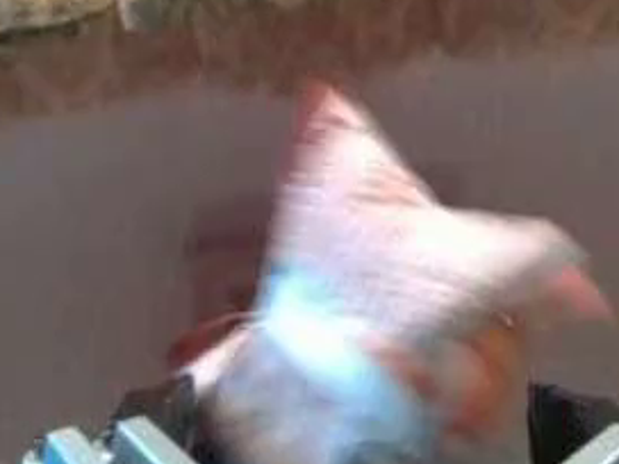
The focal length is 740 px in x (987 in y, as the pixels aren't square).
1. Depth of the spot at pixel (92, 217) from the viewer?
About 31.8 centimetres.
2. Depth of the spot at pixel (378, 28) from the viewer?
About 46.1 centimetres.
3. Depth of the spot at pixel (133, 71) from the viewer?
About 44.6 centimetres.
